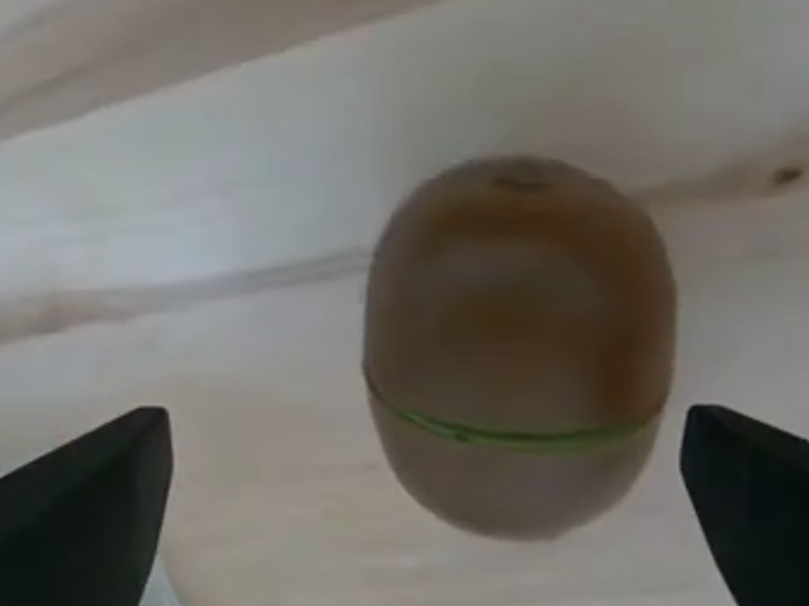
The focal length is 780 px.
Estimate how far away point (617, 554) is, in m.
0.174
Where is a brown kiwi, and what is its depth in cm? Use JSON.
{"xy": [520, 278], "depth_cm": 11.7}
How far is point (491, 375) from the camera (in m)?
0.119
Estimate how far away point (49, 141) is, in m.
0.186
